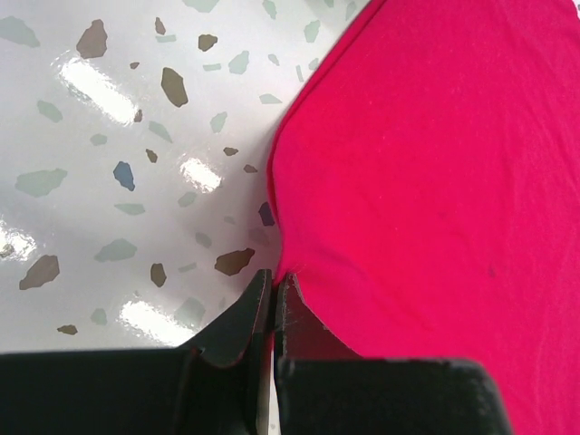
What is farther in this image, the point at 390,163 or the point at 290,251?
the point at 390,163

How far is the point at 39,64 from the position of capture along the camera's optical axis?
16.7cm

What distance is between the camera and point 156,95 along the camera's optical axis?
0.191 m

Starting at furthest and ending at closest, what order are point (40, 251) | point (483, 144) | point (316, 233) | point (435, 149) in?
point (483, 144) → point (435, 149) → point (316, 233) → point (40, 251)

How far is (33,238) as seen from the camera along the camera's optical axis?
172mm

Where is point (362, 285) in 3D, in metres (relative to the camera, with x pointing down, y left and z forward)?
(0.049, -0.051, 0.267)

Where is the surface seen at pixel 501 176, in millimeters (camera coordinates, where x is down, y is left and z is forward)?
(-42, -197, 335)

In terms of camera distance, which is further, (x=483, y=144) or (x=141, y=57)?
(x=483, y=144)

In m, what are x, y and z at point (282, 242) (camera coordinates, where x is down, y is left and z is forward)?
(0.014, 0.009, 0.233)

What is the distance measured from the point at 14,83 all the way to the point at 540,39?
0.428 m

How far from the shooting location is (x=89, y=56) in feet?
0.575

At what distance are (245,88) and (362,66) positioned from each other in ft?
0.302

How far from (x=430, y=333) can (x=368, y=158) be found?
16.6 cm

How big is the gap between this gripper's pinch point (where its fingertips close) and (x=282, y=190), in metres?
0.092

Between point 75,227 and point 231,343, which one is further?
point 75,227

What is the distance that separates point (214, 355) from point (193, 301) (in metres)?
0.153

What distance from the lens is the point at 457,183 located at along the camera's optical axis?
12.05 inches

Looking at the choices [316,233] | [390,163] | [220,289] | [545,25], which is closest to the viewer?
[220,289]

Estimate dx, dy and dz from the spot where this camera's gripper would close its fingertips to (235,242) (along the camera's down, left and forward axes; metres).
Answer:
(-0.011, 0.030, 0.072)

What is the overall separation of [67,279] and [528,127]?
16.04 inches

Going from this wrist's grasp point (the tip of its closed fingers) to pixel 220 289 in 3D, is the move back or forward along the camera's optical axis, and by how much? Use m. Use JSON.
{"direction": "forward", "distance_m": 0.071}

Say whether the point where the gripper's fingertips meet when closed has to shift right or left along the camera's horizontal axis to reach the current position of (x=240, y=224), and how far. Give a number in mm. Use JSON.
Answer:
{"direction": "left", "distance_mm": 26}

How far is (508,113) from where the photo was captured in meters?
0.332

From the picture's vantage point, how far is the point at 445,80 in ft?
0.948

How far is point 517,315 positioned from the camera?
36.2cm

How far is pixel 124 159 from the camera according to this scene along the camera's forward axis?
0.187 metres

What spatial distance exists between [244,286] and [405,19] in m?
0.228
